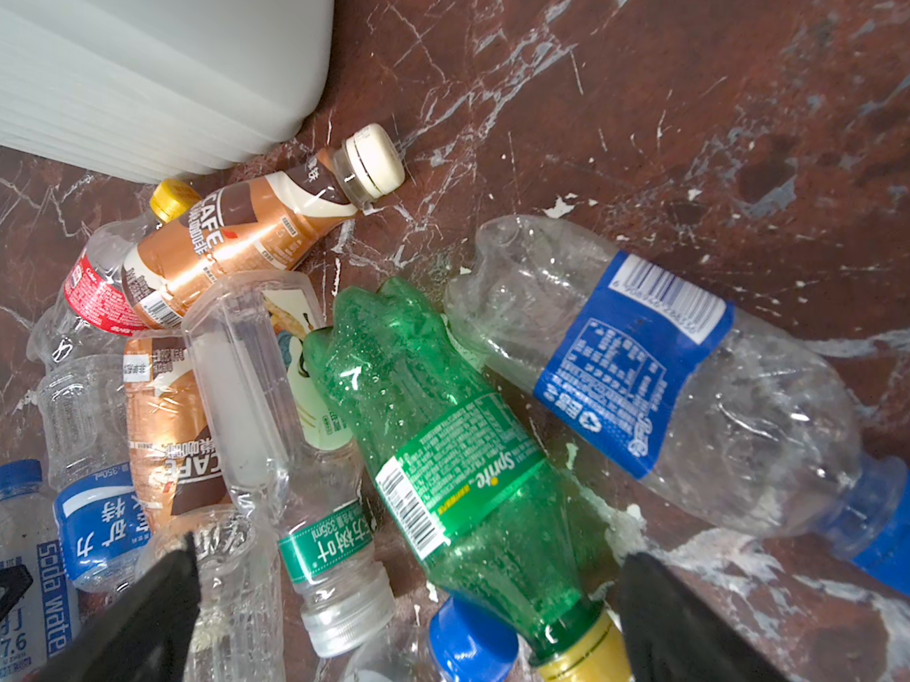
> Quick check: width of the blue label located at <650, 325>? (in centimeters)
4 cm
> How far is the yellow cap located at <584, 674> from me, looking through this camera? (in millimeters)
147 mm
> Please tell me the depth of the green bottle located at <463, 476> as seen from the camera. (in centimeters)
16 cm
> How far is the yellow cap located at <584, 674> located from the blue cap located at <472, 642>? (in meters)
0.04 m
